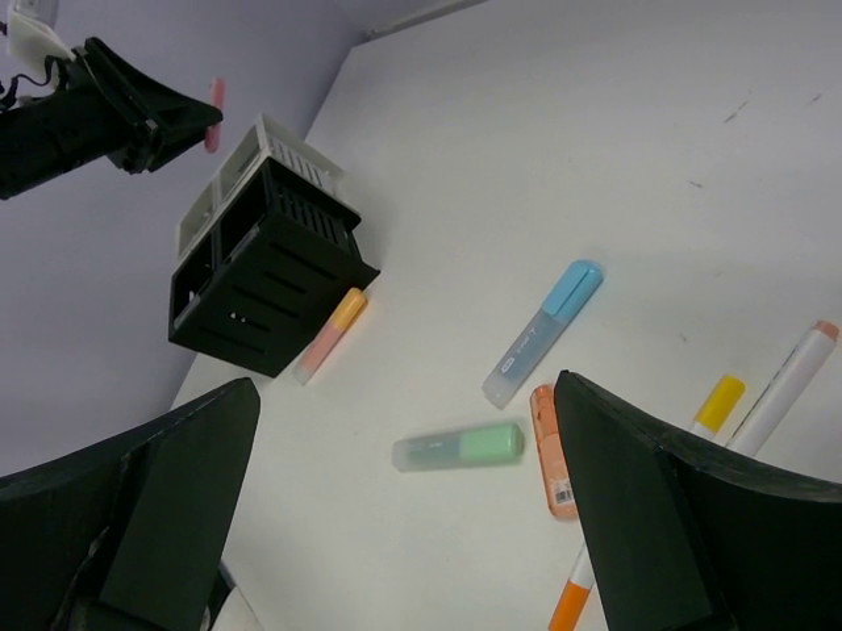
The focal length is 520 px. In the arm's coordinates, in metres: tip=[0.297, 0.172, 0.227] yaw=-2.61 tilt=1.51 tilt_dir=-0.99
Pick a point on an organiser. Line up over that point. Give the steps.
Organiser: at (265, 283)
Spot straight below the gripper: (664, 518)
Offset right in the image ≈ -0.276 m
Offset up in the image ≈ 0.247 m
Image right, in the arm's axes = (cos(yaw), sin(yaw)) = (cos(-2.61), sin(-2.61)) = (-0.862, -0.507)
Image up, in the arm's axes = (-sin(yaw), cos(yaw)) = (0.507, -0.862)
Move = offset right × image right + offset up × image up = -0.276 × (-0.862, -0.507) + 0.247 × (0.507, -0.862) = (0.363, -0.073) m
Goal = tip + move = (0.297, 0.172) + (0.363, -0.073) = (0.660, 0.099) m
Length of the move = √(0.363² + (-0.073)²) = 0.370 m
Already lined up (within 0.02 m)? 0.370 ≥ 0.02, so no
